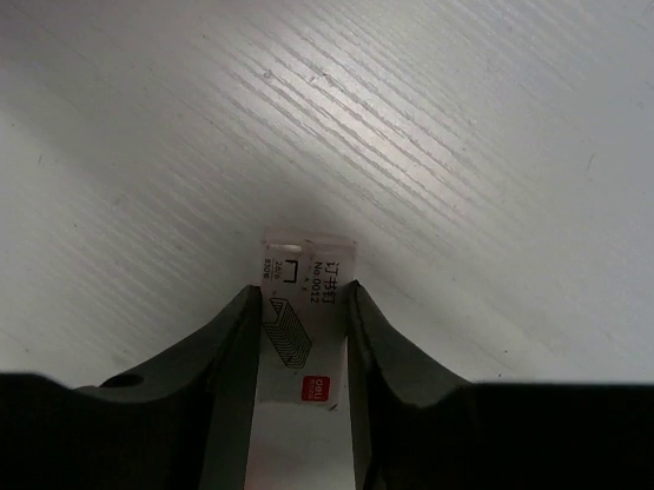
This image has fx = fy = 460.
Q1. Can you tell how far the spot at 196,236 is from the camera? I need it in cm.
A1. 15.0 cm.

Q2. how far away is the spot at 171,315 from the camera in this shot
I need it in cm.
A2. 15.4 cm.

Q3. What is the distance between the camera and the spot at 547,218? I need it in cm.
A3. 15.4 cm.

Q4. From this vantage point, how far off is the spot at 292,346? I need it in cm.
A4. 14.2 cm.

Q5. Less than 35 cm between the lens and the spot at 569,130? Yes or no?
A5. Yes.

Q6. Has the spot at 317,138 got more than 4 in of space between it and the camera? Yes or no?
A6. Yes.

